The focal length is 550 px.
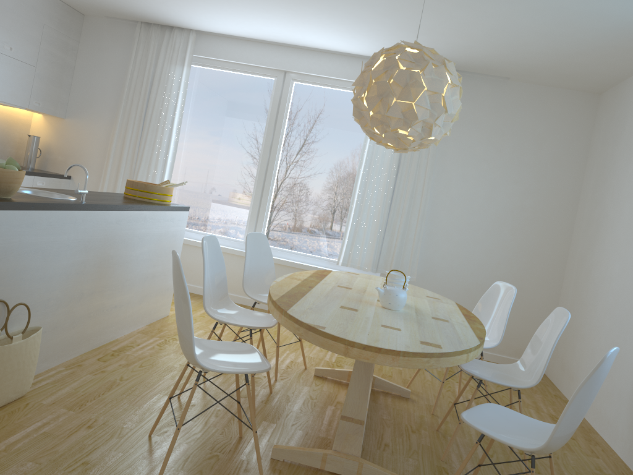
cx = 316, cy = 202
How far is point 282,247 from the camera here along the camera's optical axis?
5704 mm

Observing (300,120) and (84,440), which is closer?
(84,440)

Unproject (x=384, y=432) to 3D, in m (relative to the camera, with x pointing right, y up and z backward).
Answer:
(0.39, -1.30, -3.12)

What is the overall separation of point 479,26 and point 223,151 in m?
2.93

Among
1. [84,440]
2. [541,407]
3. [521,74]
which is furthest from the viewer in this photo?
[521,74]

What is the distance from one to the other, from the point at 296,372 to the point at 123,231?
153 centimetres

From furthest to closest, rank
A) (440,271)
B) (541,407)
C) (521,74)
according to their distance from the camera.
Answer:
(440,271), (521,74), (541,407)

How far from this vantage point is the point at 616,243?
4.14 m

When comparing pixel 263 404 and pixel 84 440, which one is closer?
pixel 84 440

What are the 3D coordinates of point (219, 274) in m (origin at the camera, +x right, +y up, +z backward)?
(-0.59, -0.44, -3.36)

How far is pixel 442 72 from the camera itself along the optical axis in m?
2.93

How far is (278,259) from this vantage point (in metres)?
5.57

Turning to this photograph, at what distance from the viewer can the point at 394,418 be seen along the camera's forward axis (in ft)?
11.0

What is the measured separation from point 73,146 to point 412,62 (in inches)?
173

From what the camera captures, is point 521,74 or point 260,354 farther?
point 521,74

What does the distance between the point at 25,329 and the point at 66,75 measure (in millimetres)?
4046

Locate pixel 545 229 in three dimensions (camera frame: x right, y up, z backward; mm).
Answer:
(2191, -250, -5234)

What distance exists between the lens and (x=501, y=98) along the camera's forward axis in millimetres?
5313

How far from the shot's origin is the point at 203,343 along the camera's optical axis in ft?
8.42

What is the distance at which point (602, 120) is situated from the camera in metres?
4.99

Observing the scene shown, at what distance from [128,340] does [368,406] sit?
5.76 ft

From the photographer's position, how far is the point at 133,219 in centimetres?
374

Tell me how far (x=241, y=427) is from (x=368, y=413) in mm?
974
